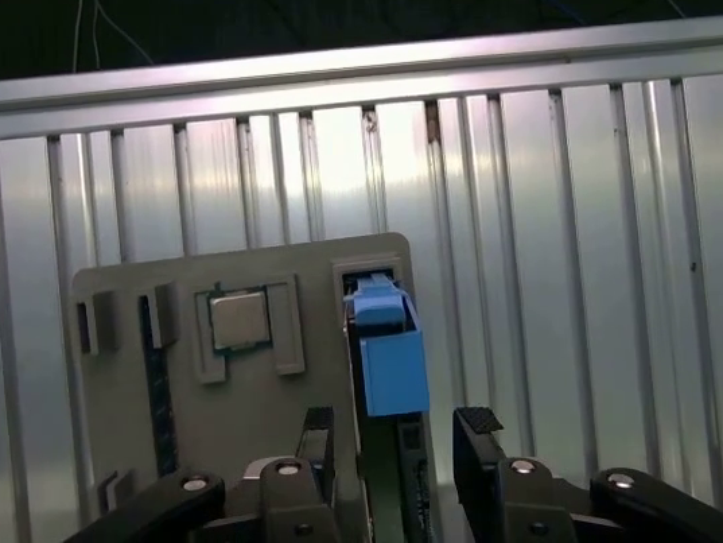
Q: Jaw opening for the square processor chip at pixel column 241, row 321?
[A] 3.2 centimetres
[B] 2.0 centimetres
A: [A] 3.2 centimetres
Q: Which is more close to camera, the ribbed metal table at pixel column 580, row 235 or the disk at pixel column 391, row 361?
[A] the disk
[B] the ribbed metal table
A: [A] the disk
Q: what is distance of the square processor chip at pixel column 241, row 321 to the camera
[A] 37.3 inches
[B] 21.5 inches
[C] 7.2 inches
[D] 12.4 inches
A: [D] 12.4 inches
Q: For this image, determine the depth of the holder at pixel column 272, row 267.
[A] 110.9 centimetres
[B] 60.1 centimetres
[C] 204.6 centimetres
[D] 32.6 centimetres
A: [D] 32.6 centimetres
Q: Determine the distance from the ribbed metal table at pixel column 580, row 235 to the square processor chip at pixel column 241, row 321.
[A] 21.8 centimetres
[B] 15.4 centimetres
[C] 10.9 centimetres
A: [A] 21.8 centimetres
